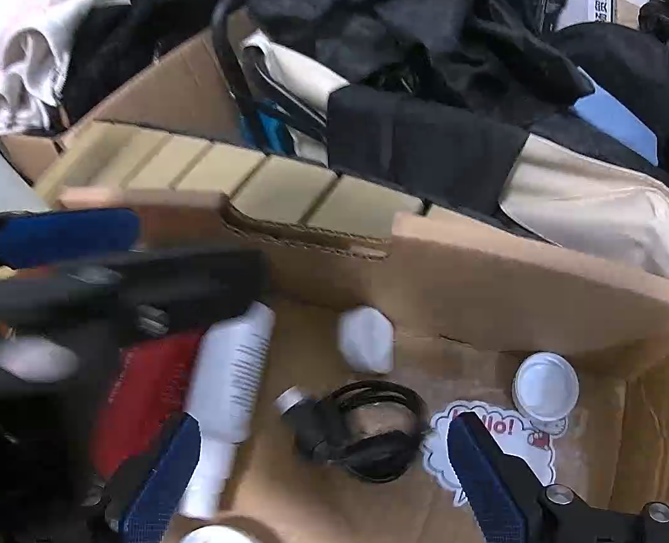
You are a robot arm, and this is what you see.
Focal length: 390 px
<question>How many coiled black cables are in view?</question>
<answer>There is one coiled black cable.</answer>
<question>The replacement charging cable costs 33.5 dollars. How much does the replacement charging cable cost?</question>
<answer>The replacement charging cable costs 33.5 dollars.</answer>
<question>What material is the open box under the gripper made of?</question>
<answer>Cardboard</answer>
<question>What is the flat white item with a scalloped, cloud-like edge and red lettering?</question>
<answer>A speech-bubble-shaped card or sticker</answer>
<question>How far does the camera sit from point (591,390)?</question>
<answer>about 13.8 cm</answer>
<question>Is the white cap at (547,387) farther from the camera than the open cardboard box at (553,276), or is it the other way around?</question>
<answer>the white cap</answer>
